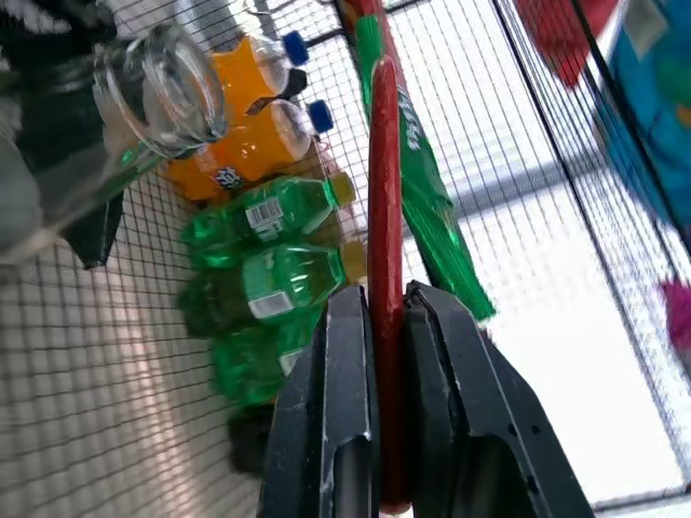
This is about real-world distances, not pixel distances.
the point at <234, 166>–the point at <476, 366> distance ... 35.1 cm
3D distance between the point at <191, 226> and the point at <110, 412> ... 18.6 cm
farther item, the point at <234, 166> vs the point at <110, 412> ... The point at <234, 166>
